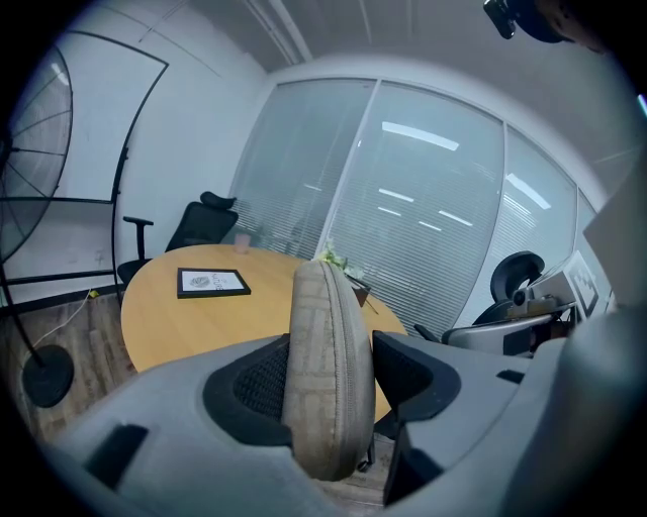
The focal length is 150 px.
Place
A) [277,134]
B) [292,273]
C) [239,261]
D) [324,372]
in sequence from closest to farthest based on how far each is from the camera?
[324,372] < [239,261] < [292,273] < [277,134]

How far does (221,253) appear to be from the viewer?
2.013 ft

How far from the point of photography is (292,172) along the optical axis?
3.527ft

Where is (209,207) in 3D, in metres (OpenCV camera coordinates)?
(-0.989, -0.434, 1.062)

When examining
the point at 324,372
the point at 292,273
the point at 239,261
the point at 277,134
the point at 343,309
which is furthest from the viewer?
the point at 277,134

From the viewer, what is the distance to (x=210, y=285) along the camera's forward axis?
0.37 meters

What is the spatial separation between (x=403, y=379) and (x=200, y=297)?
1.432ft

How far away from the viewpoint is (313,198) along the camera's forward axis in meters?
1.05

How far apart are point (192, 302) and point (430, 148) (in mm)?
1393

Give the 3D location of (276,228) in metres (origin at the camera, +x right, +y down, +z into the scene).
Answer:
(-0.403, -0.239, 1.157)

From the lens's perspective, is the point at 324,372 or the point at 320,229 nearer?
the point at 324,372

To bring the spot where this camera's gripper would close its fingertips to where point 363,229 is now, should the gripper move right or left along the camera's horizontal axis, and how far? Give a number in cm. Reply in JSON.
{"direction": "right", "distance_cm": 22.2}

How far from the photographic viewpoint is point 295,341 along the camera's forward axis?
94 millimetres

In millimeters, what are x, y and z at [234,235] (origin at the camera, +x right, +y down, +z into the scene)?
(-878, -219, 1296)

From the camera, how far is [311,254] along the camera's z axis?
1091 millimetres

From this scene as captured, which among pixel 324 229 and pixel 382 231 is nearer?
pixel 382 231

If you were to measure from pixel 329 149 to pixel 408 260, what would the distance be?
952mm

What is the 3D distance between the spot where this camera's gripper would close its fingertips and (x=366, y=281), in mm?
910

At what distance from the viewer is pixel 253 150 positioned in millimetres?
1165

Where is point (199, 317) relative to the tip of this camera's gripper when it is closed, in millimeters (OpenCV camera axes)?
(-279, 71, 147)

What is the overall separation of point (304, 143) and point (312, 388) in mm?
1377

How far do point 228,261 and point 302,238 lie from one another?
593mm

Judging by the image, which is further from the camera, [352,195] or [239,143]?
[239,143]

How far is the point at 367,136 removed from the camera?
88.1cm

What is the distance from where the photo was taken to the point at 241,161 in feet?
3.98

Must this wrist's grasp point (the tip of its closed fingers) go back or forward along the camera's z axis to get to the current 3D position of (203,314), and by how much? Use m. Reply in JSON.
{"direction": "forward", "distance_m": 0.160}

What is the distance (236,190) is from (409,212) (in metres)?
1.48
